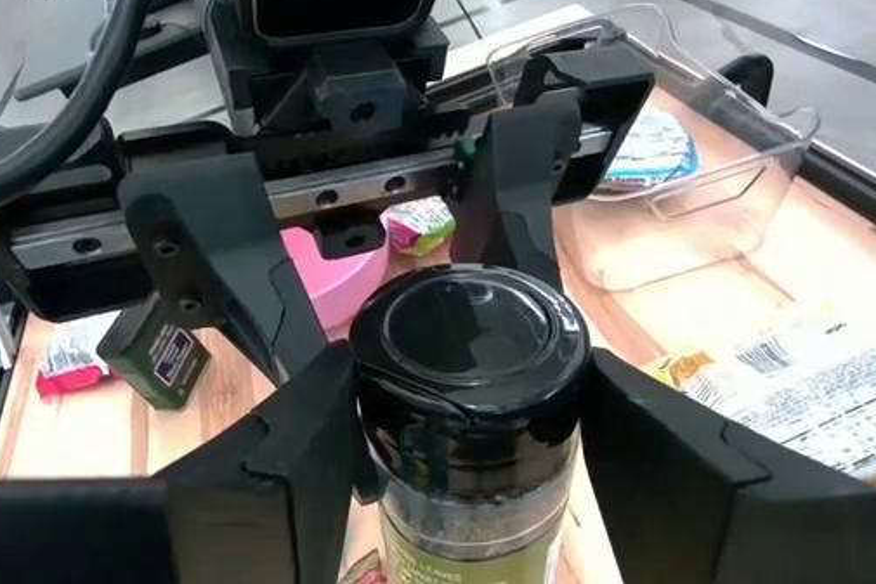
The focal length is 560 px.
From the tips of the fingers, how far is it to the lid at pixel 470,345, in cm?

It measures 1.3 cm.

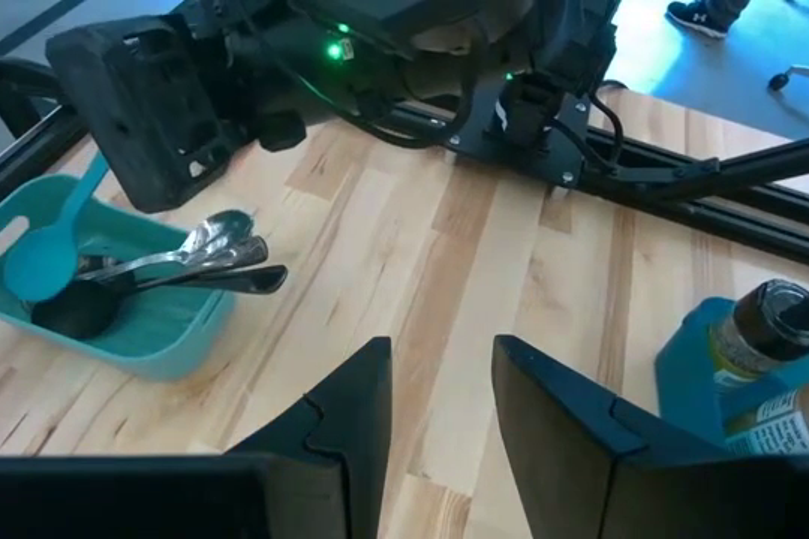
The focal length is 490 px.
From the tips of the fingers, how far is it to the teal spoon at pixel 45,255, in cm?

It measures 29.7 cm.

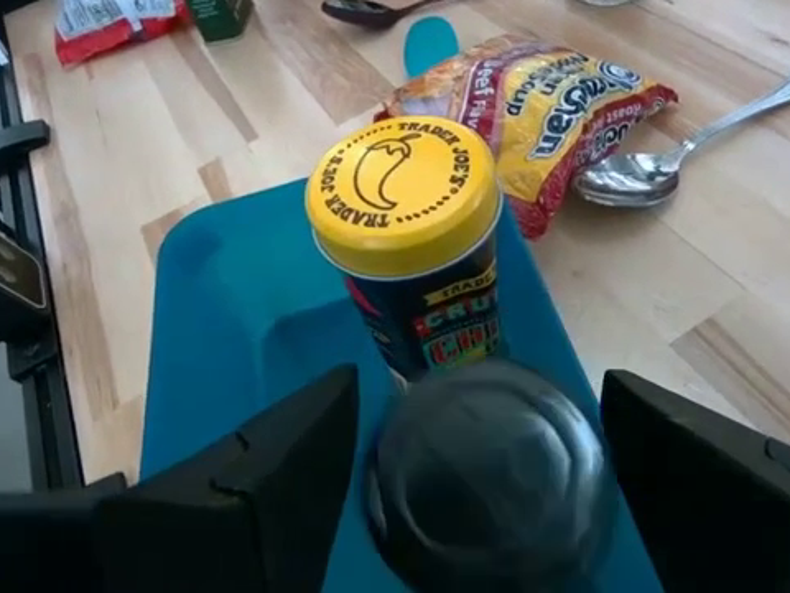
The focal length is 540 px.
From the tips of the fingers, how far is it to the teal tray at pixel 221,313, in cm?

It measures 15.5 cm.

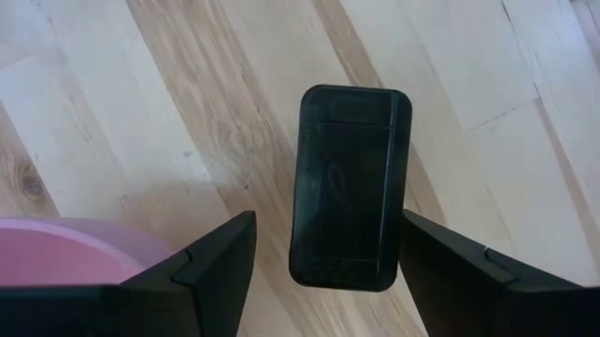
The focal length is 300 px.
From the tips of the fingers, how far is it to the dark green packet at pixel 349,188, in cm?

It measures 3.1 cm.

